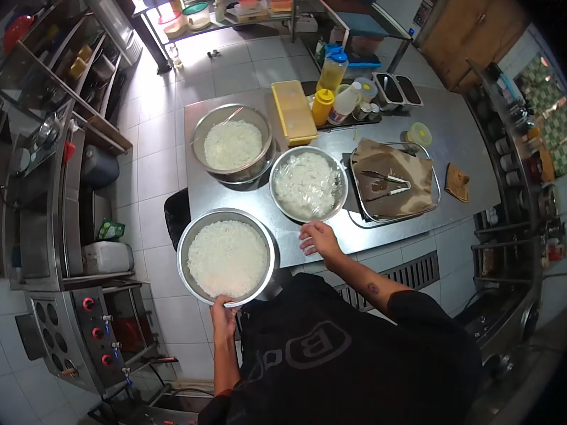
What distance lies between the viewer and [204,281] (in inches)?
23.31

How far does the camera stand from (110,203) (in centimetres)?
144.4

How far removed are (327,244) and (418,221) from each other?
0.49 m

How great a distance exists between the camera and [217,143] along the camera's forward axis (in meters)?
0.63

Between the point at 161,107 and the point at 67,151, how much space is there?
1.07 m

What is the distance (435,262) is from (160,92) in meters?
3.01

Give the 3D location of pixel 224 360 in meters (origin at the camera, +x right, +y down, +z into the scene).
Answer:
(-0.137, 0.374, 0.439)

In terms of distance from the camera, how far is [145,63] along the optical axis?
1777mm

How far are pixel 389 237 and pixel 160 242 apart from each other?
1.53 m

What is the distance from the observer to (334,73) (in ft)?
2.14

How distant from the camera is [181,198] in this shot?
0.99m

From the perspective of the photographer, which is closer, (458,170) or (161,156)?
(458,170)

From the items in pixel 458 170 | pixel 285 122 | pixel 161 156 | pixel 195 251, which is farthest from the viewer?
pixel 161 156

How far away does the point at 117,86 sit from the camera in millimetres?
1504

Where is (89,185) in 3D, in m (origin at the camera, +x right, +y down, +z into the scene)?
(-1.527, -0.221, 1.197)

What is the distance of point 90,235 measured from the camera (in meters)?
1.11

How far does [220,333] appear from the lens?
0.47 metres

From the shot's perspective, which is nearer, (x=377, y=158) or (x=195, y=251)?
(x=195, y=251)

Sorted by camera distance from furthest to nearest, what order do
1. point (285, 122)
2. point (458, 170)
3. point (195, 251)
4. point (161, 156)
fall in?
point (161, 156), point (458, 170), point (285, 122), point (195, 251)

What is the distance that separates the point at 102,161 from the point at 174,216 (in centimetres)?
108.4

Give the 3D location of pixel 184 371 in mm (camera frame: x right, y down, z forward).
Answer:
(-774, 1328, 1300)

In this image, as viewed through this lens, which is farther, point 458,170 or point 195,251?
point 458,170

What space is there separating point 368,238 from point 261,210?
0.41 meters
